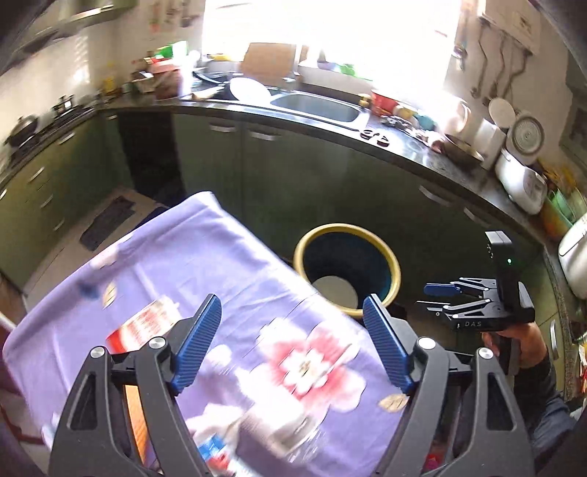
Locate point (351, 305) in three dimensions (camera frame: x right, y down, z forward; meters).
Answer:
(0.150, 0.161, 0.535)

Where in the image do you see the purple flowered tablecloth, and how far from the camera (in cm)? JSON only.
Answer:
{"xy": [206, 264], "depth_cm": 34.5}

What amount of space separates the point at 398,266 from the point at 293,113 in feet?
1.906

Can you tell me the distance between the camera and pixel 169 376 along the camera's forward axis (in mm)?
61

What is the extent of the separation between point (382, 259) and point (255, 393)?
39.5 cm

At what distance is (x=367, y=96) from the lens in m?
0.851

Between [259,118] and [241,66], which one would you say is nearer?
[259,118]

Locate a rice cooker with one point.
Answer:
(521,184)

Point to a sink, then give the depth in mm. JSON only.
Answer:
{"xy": [319, 106], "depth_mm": 917}

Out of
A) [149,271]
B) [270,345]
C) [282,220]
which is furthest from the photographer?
[282,220]

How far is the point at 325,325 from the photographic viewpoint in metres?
0.304

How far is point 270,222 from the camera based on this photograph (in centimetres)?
103.3

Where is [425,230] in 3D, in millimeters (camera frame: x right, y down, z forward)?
(482, -35, 712)

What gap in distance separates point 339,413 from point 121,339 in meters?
0.295

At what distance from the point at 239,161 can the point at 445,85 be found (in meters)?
1.000

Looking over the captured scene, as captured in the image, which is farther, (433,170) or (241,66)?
(241,66)

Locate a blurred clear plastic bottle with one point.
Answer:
[257, 437]

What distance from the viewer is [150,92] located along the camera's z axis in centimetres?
100.7

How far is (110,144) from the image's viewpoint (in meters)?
1.155

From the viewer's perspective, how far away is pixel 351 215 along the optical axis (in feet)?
2.689

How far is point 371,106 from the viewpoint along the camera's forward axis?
884mm
